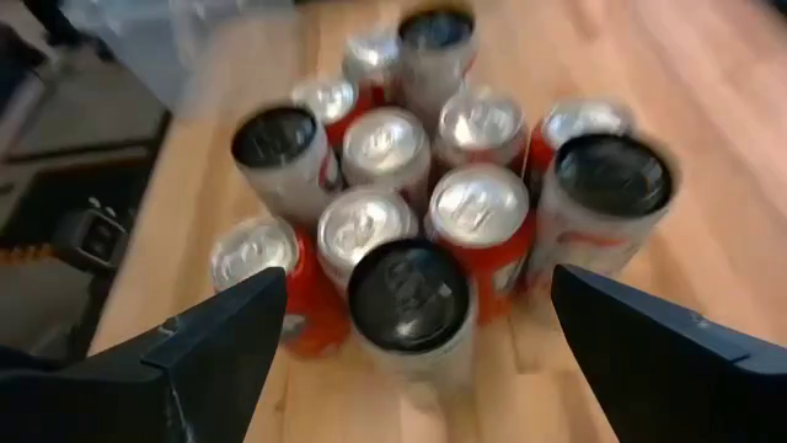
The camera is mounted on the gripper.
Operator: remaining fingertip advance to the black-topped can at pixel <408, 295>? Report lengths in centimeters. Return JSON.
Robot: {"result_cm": 5.6}
